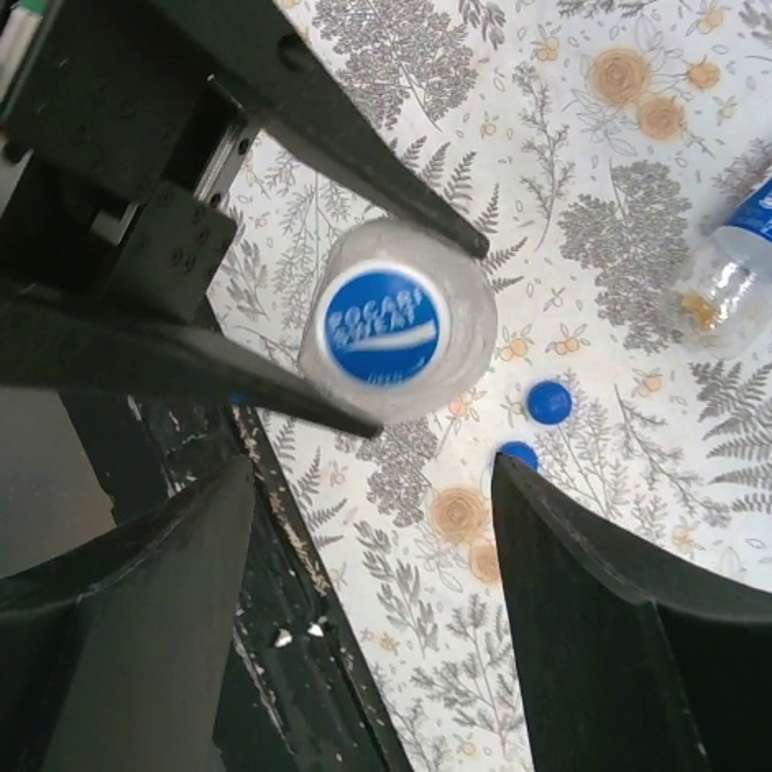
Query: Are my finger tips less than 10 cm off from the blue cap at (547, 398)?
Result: no
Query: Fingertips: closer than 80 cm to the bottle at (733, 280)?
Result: yes
